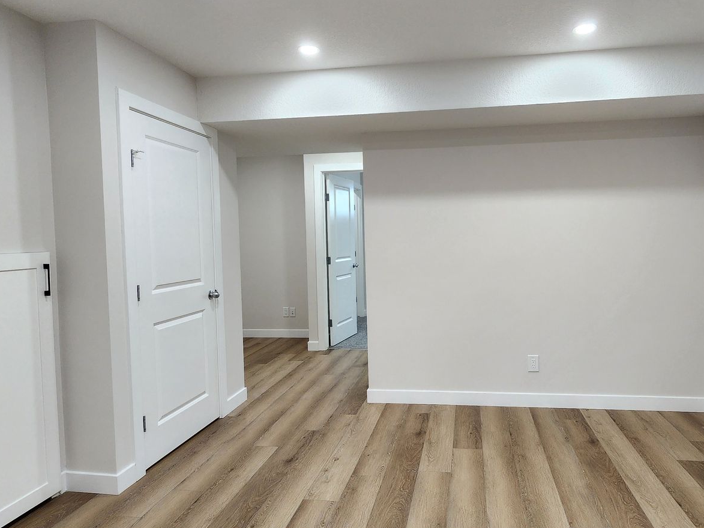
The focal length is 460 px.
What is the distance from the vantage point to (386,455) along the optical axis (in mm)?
2679

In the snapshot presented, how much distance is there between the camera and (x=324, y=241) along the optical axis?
5.34 metres

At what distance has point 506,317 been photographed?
10.8 feet

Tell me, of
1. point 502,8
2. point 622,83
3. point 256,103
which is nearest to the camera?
point 502,8

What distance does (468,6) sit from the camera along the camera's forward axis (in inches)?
82.0

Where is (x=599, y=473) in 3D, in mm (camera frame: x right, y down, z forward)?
(1317, 1101, 2289)

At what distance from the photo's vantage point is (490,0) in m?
2.01

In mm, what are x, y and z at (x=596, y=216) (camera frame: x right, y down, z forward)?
(1760, -339, 3083)

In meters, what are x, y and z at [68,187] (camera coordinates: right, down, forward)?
(-1.38, -0.38, 2.49)

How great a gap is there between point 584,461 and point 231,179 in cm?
302

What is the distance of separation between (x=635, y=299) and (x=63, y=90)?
365cm

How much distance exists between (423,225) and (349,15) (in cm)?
160

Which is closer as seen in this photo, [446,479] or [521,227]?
[446,479]

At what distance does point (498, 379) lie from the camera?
3346mm

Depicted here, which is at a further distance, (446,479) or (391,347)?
(391,347)

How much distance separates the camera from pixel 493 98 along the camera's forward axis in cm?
270

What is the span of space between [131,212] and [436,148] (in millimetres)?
2024

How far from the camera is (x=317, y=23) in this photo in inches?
91.3

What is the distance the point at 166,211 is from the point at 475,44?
2.04 meters

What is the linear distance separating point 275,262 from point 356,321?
54.4 inches

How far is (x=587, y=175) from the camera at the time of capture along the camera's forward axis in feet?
10.1

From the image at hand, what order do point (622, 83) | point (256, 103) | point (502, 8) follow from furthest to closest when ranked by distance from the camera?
point (256, 103), point (622, 83), point (502, 8)
